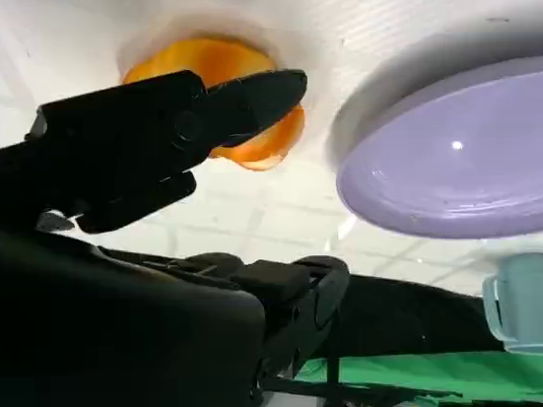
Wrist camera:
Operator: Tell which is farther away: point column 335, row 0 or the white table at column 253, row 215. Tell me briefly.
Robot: The white table at column 253, row 215 is the farther one.
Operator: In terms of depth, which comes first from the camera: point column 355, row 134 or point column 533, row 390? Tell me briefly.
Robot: Point column 355, row 134 is closest.
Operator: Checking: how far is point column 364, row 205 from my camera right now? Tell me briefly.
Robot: The depth is 28.1 cm.
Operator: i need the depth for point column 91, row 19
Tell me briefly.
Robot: The camera is 18.8 cm from point column 91, row 19.
